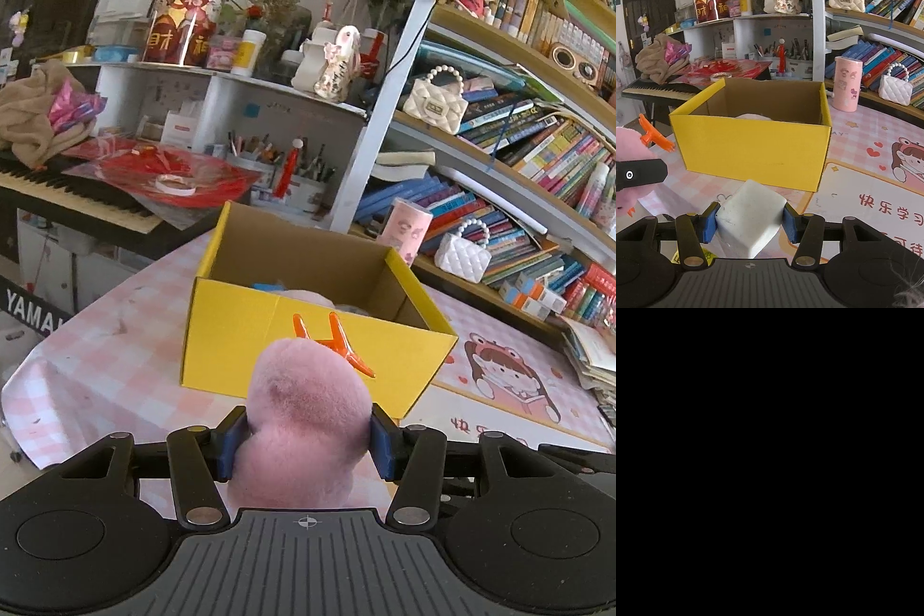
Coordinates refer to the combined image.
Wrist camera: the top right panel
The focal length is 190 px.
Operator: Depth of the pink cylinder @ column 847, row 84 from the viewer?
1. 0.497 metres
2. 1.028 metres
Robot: 1
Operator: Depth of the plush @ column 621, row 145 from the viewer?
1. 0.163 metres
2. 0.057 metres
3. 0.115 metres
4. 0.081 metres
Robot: 3
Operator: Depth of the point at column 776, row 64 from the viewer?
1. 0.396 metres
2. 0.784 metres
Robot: 2
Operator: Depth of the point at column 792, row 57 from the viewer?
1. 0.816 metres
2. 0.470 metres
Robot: 1
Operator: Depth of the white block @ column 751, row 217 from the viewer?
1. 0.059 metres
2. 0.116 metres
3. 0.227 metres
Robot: 2
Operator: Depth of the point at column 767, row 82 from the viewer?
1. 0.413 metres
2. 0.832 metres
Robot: 1
